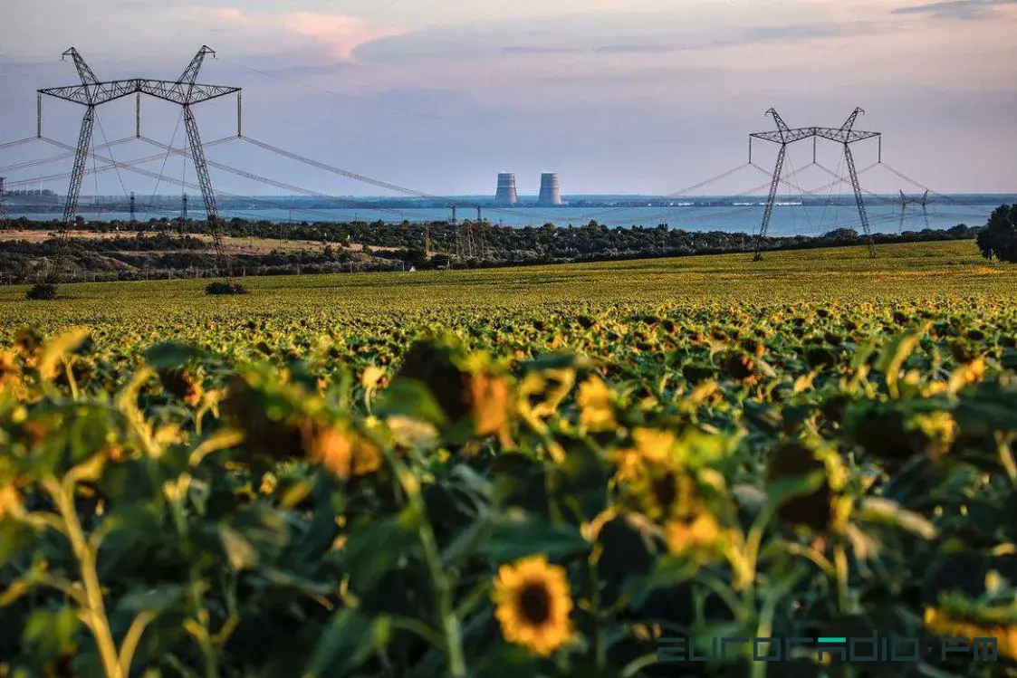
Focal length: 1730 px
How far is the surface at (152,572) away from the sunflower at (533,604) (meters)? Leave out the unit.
0.84
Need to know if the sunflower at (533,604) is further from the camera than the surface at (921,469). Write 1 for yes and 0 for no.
0
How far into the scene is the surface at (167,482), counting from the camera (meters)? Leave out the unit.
3.29
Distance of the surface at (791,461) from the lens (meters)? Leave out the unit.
3.38
